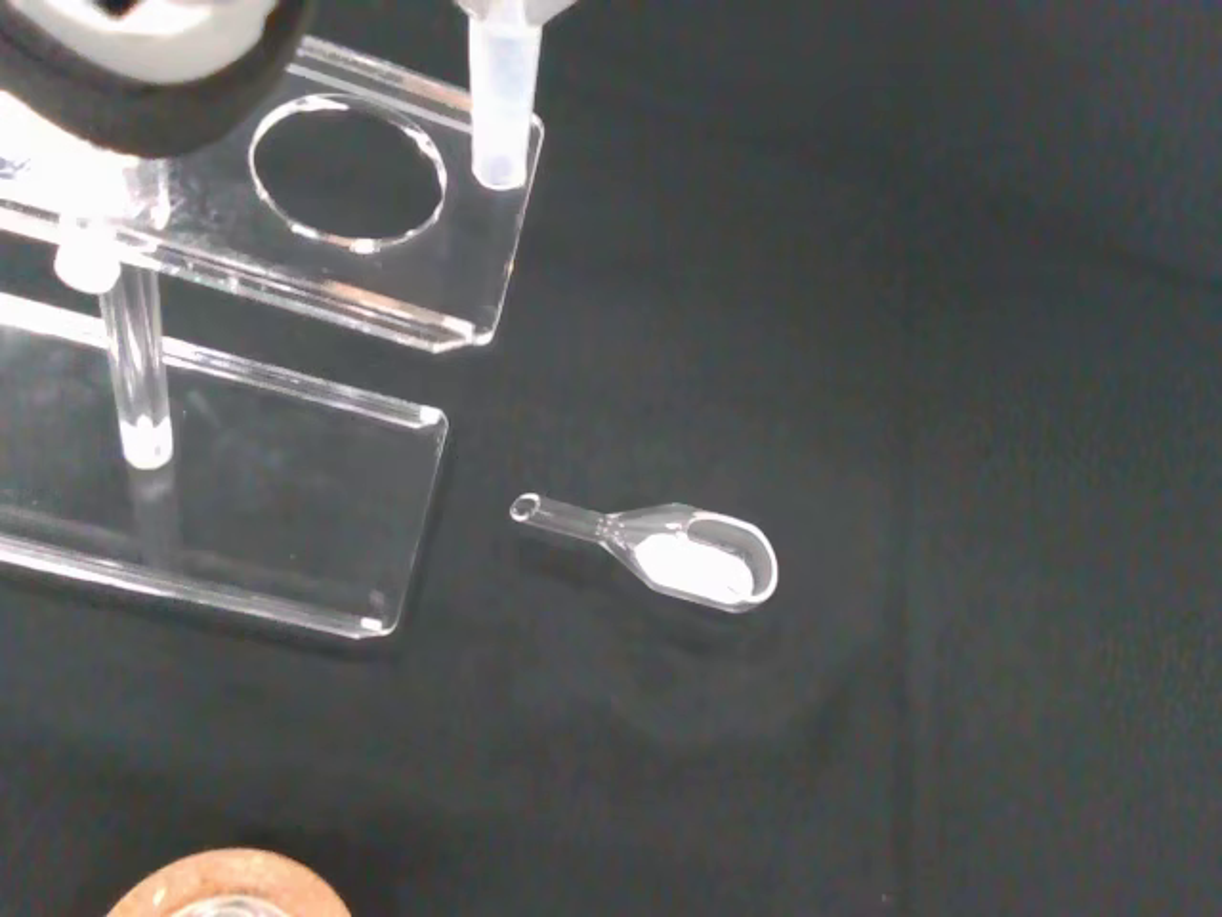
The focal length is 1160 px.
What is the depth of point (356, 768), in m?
0.391
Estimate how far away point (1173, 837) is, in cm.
46.8
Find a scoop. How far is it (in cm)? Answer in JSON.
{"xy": [659, 547], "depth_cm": 45.5}
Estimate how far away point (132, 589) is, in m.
0.398
